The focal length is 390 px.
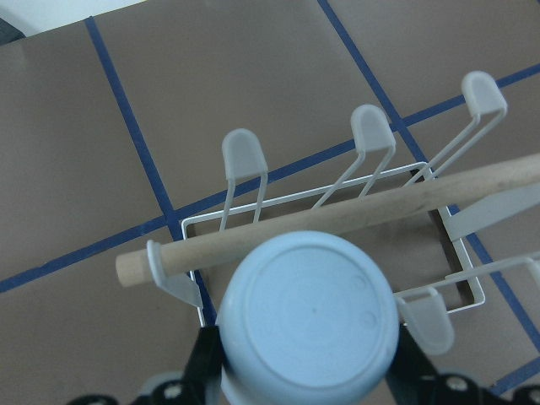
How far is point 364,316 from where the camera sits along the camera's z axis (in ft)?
0.43

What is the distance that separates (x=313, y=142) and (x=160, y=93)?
0.16m

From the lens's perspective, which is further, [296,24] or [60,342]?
[296,24]

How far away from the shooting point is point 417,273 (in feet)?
1.10

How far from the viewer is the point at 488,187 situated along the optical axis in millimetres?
177

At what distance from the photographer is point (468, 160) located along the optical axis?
0.38 meters

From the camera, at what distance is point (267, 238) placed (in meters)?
0.17

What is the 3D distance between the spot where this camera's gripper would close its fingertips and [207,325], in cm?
17.4

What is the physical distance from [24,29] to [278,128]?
0.964 ft

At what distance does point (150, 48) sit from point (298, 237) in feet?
1.11

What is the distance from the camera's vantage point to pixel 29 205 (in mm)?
340

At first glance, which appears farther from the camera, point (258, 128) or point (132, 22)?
point (132, 22)

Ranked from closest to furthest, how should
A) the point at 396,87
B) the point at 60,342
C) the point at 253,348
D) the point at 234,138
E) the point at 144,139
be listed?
the point at 253,348
the point at 234,138
the point at 60,342
the point at 144,139
the point at 396,87

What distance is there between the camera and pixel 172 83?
1.275 feet

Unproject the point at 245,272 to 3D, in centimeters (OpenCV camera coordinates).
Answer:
(-1.1, 2.6, 13.9)

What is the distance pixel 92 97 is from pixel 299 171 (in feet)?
0.70

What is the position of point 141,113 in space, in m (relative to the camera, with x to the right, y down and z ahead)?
(-0.128, -0.083, 0.376)

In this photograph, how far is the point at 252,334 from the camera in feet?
0.42

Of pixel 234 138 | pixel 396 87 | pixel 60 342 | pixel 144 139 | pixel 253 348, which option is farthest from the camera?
pixel 396 87

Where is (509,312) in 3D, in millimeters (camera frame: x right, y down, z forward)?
(199, 96, 330)

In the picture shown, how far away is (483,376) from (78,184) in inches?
14.93

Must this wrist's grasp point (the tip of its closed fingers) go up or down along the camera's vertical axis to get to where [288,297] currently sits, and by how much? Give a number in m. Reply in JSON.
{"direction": "up", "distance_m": 0.027}

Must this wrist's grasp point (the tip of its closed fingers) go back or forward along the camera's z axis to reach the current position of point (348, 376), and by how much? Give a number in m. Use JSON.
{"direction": "back", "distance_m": 0.036}

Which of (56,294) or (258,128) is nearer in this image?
(56,294)

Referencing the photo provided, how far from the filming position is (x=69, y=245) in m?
0.33

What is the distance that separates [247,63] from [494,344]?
34.3cm

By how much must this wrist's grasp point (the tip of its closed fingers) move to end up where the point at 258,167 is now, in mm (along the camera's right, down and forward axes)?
(-19, -76, 34)
